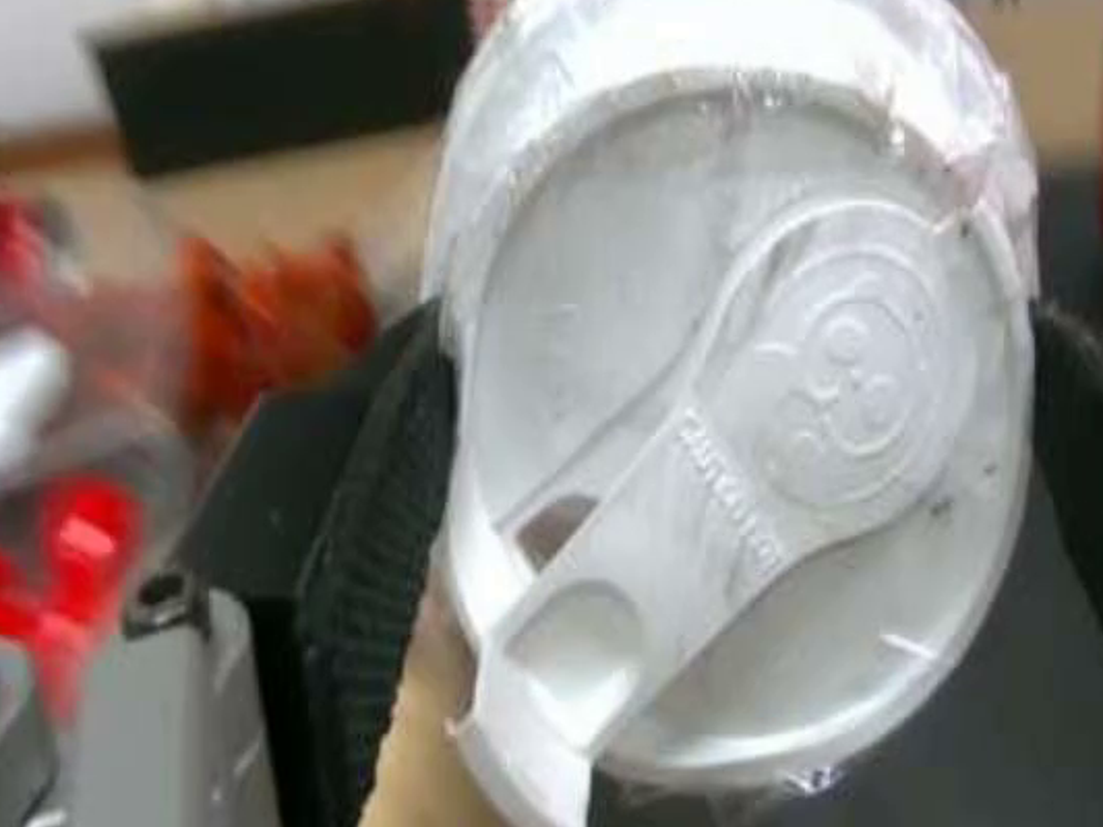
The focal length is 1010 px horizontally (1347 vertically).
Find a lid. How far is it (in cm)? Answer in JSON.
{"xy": [739, 402], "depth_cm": 11.6}
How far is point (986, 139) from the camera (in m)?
0.115
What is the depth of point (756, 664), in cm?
12.7
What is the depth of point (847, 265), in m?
0.112
